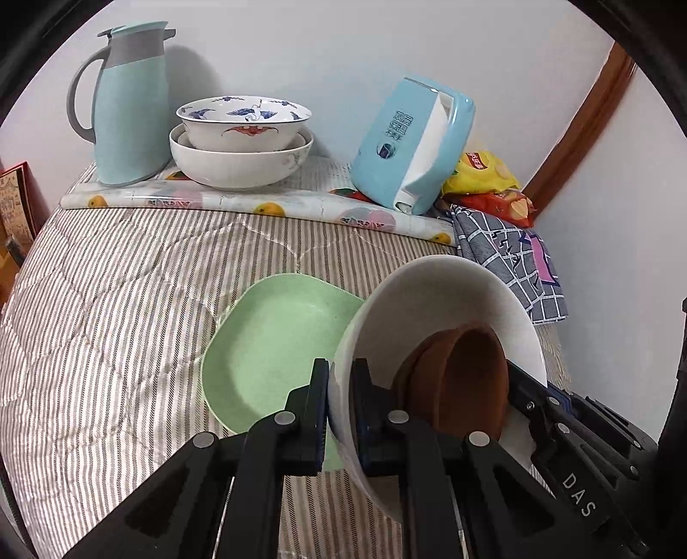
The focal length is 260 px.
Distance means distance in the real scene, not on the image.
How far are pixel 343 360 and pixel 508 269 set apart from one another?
0.321 meters

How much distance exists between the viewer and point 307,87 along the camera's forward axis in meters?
0.321

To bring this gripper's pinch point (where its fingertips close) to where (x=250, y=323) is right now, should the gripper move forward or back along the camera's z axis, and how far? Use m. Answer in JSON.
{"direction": "forward", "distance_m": 0.075}

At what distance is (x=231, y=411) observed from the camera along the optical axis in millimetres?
158

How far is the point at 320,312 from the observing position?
9.16 inches

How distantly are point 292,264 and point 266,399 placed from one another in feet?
0.480

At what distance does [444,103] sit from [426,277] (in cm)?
26.9

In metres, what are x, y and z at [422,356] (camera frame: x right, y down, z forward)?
(0.032, 0.022, 0.097)

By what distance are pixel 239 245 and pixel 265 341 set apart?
0.397ft

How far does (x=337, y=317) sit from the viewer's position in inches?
9.18

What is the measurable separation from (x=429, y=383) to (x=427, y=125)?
316mm

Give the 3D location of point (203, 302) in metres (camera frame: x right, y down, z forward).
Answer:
(-0.126, 0.003, 0.222)

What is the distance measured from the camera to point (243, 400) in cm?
17.8

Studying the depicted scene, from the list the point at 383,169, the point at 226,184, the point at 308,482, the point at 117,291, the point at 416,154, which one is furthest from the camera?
the point at 383,169

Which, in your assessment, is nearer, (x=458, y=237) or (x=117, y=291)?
(x=117, y=291)

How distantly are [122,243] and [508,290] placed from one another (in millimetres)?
354

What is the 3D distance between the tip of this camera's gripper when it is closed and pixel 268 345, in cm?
9.6

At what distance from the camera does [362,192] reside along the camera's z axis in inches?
14.81

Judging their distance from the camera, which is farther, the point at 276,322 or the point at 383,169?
the point at 383,169

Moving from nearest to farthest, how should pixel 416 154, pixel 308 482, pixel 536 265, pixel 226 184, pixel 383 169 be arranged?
pixel 308 482, pixel 226 184, pixel 416 154, pixel 383 169, pixel 536 265

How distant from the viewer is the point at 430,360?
0.092 m

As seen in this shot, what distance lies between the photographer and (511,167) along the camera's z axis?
1.578ft

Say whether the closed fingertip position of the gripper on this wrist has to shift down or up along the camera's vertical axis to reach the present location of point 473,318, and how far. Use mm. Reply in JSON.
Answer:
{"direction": "up", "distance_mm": 24}

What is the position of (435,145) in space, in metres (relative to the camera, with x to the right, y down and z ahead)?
(0.113, -0.180, 0.259)

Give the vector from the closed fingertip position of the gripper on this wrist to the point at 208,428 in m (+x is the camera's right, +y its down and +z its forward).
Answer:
(-0.101, 0.065, 0.038)

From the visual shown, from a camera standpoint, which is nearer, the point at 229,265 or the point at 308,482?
the point at 308,482

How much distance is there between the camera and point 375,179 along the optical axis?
0.348 metres
